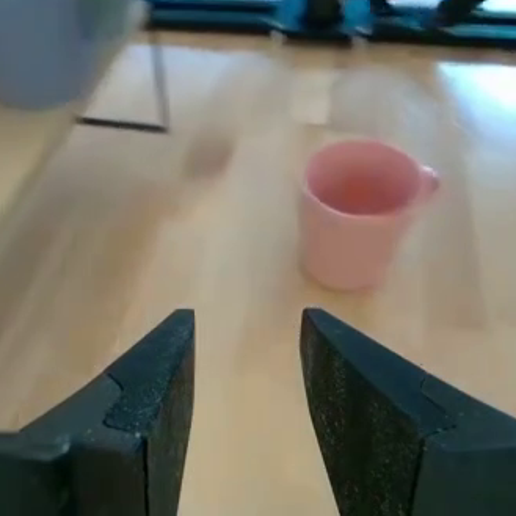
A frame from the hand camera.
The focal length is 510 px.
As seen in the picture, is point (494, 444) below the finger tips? Yes.
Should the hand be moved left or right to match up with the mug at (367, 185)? Should be right.
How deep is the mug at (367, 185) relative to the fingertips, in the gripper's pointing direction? Something like 11.7 in.
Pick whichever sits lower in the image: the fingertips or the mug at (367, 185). The fingertips are lower in the image.
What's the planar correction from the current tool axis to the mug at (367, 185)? It's 4.8 in right and 1.7 in down in the gripper's frame.
